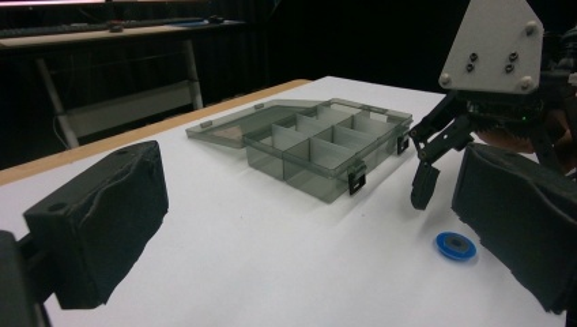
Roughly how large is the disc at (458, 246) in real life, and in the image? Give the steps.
Real size ≈ 3.0 cm
Opposite edges: (436, 246), (474, 246)
Size in pixels = 474 - 436 = 38 px
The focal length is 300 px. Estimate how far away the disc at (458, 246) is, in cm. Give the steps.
Depth = focal length * real size / size in pixels = 300 * 3.0 / 38 = 23.7 cm
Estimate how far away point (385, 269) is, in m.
0.228
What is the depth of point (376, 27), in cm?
103.8
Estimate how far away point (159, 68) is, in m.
1.853
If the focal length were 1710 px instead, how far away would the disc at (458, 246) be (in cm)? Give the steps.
Depth = focal length * real size / size in pixels = 1710 * 3.0 / 38 = 135.0 cm
